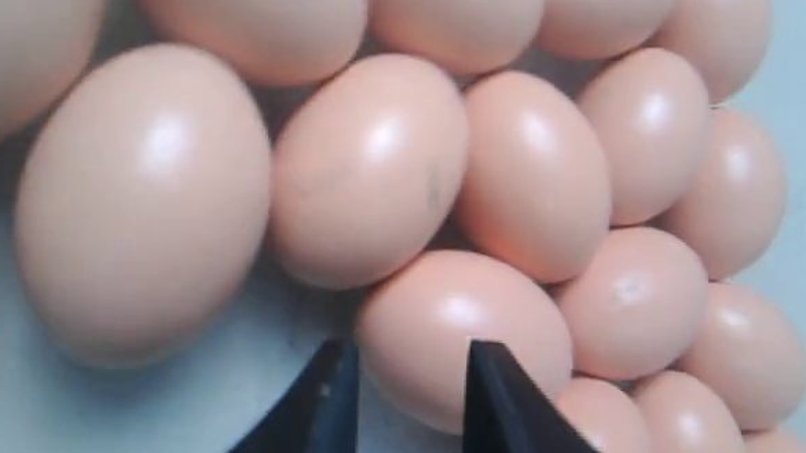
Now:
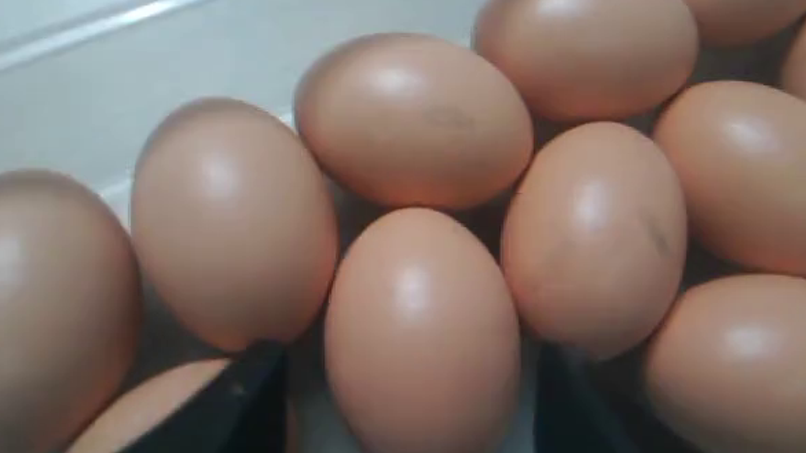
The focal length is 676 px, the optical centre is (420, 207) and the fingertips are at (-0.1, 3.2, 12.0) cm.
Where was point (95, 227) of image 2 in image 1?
out of view
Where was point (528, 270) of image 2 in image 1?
[300, 172]
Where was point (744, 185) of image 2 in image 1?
[518, 175]
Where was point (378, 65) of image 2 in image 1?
out of view
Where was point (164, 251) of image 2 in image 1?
out of view
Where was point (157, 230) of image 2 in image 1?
out of view
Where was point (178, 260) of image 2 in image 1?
out of view
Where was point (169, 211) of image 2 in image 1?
out of view
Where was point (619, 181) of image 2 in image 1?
[421, 123]
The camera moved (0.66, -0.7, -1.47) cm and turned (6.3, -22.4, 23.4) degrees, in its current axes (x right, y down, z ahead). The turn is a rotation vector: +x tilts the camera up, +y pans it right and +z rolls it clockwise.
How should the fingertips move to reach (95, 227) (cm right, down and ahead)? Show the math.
Match in image 1: out of view, so can't triangulate
Depth by eye ≈ 14.1 cm
Right of the camera = (x − centre x) × depth ÷ focal length = (95 − 420) × 14.1 ÷ 676 = -6.8 cm
Down from the camera = (y − centre y) × depth ÷ focal length = (227 − 207) × 14.1 ÷ 676 = 0.4 cm
Offset = (right, down, depth) − fingertips = (-6.8, 0.4, 14.1) − (-0.1, 3.2, 12.0) = (-6.7, -2.8, 2.1) cm
Between the fingers? no
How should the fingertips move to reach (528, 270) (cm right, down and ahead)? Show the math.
Match in image 1: (300, 172)
Lens distortion: small
Corrected for the turn = (300, 172) rotated by (-6.3, 22.4, -23.4) degrees = (572, 242)
Parallax in x = 572 − 528 = 44 px
Pixels from centre = 572 − 420 = 152 px
Depth = (focal length × move right − pixels from centre × move ahead) ÷ parallax = (676 × 0.66 − 152 × (-1.47)) ÷ 44 = (446.16 − (-223.44)) ÷ 44 = 669.6 ÷ 44 = 15.2 cm
Right of the camera = (x − centre x) × depth ÷ focal length = (528 − 420) × 15.2 ÷ 676 = 2.4 cm
Down from the camera = (y − centre y) × depth ÷ focal length = (270 − 207) × 15.2 ÷ 676 = 1.4 cm
Offset = (right, down, depth) − fingertips = (2.4, 1.4, 15.2) − (-0.1, 3.2, 12.0) = (2.5, -1.8, 3.2) cm
Between the fingers? no
